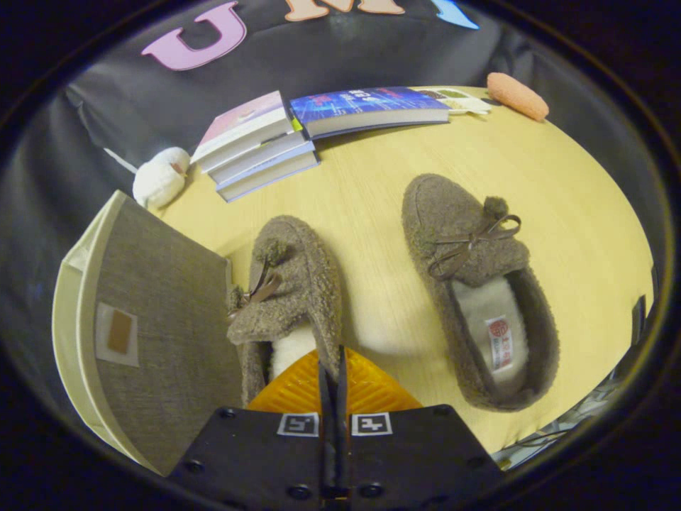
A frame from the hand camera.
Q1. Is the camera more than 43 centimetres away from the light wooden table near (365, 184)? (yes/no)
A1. no

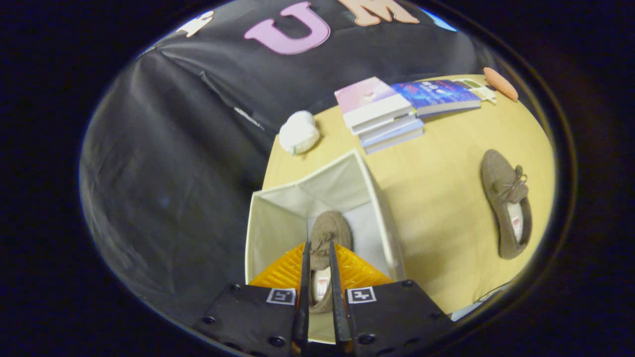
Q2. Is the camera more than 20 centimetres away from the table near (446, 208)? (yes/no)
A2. yes

